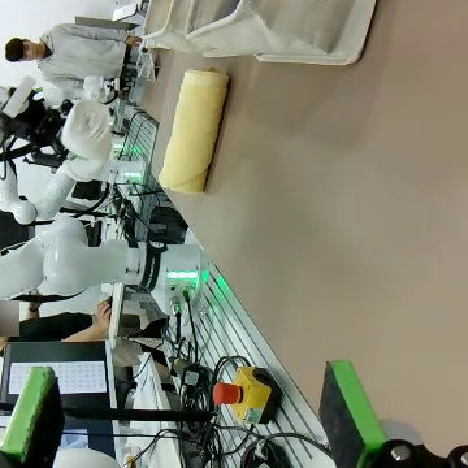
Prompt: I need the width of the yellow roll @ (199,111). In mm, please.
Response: Around 77 mm

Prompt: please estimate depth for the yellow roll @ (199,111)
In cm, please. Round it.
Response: Around 76 cm

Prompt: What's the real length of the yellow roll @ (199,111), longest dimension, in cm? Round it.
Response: Around 21 cm

